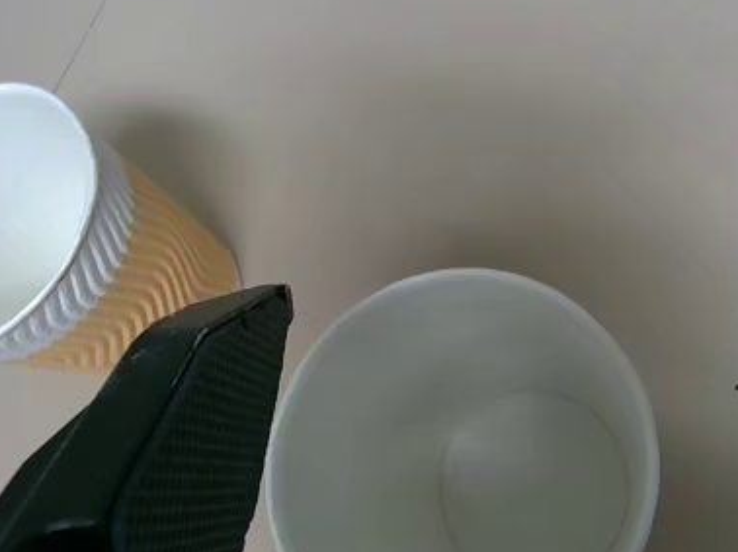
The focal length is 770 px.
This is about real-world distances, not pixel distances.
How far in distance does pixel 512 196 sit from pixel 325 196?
0.067 m

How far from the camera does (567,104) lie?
0.799 ft

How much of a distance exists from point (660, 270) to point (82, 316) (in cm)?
15.6

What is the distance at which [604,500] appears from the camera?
190 mm

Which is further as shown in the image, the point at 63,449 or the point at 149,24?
the point at 149,24

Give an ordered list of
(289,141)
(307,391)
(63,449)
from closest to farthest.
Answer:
(63,449) → (307,391) → (289,141)

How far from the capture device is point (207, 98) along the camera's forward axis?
0.991 feet

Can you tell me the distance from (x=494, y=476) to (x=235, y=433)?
0.134 meters

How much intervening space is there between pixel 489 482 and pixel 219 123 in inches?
6.65

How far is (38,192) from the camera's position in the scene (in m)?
0.220

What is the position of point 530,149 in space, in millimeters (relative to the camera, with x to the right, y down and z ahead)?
(52, -41, 245)

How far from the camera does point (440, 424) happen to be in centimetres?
20.8

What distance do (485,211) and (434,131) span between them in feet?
0.119

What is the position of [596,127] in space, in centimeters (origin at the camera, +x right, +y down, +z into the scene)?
(7.2, -4.7, 23.7)

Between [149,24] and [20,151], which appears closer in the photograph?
[20,151]

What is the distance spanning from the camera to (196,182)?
0.291 meters

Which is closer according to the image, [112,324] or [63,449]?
[63,449]

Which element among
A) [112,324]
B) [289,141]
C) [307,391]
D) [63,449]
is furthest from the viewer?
[289,141]

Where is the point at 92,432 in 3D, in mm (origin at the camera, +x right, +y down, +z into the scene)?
(-23, 13, 67)

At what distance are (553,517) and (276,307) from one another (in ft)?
0.408

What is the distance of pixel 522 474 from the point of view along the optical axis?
20.3cm

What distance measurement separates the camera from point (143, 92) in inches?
12.43

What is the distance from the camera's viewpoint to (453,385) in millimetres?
199
